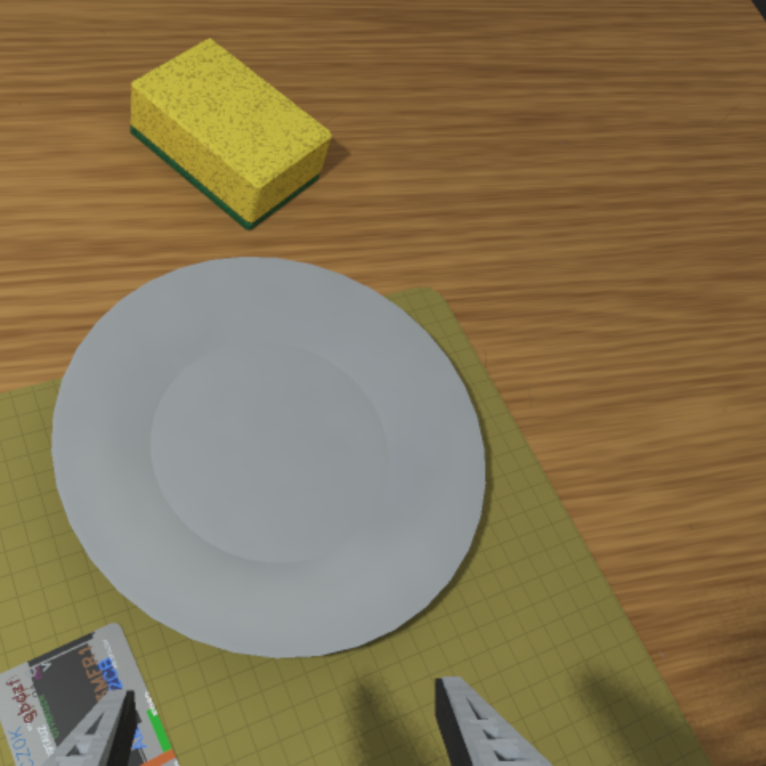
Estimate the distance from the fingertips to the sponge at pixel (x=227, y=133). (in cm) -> 33.6 cm
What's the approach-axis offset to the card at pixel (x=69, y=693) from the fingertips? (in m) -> 0.143 m
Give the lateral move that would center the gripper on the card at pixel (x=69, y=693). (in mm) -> 81 mm to the left
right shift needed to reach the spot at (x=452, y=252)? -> yes
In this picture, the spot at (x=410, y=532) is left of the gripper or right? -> right
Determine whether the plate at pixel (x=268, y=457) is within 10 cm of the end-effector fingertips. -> no
